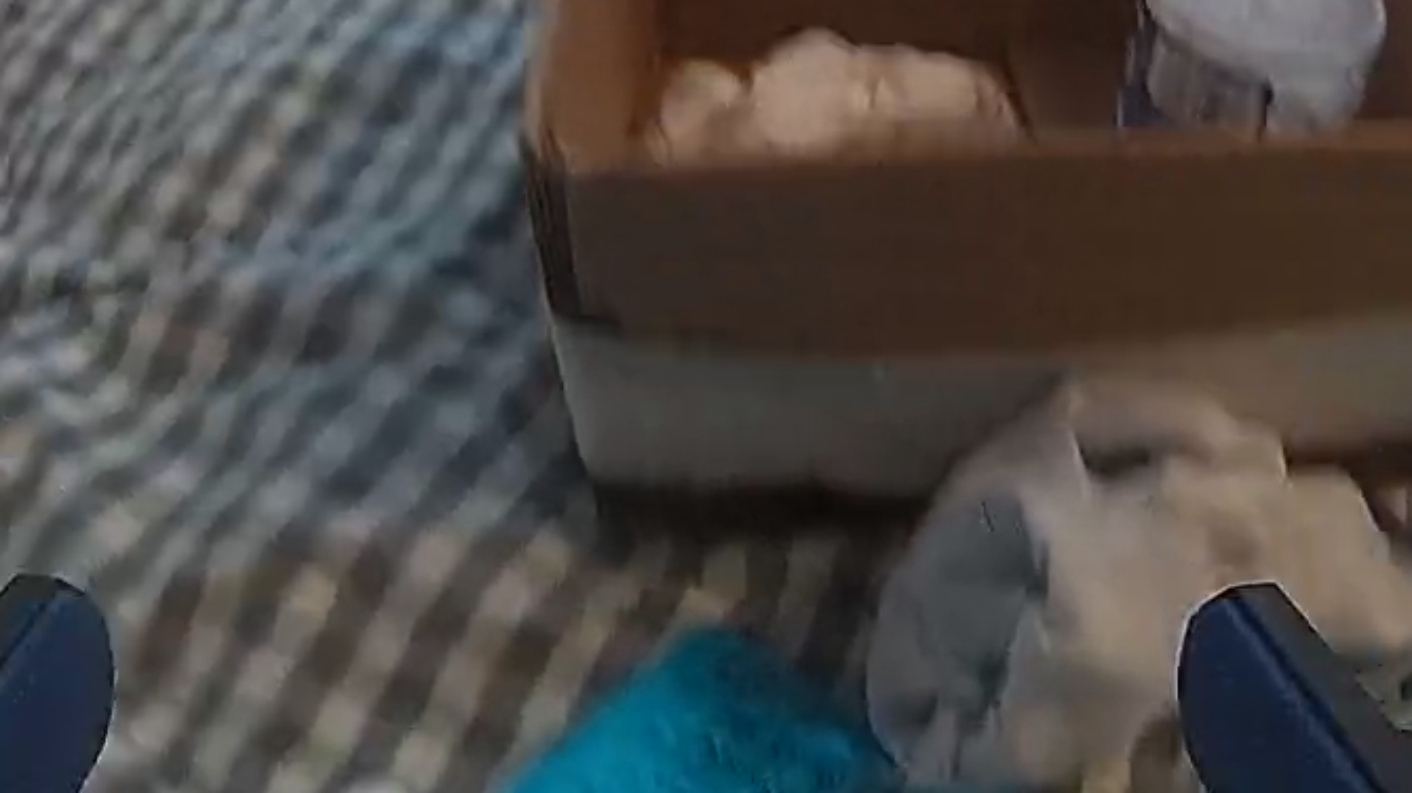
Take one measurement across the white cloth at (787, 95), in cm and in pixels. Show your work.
Actual size ≈ 9.4 cm
Edge pixels: (655, 108), (995, 75)
Size in pixels = √((995 - 655)² + (108 - 75)²) = 342 px
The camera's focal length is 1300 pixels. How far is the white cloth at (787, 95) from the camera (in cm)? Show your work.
Distance = focal length × actual size / size in pixels = 1300 × 9.4 / 342 = 35.7 cm
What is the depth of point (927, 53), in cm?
40.5
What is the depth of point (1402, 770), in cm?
7.2
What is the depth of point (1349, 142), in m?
0.203
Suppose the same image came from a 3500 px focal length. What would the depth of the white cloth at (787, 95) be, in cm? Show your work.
Distance = focal length × actual size / size in pixels = 3500 × 9.4 / 342 = 96.2 cm
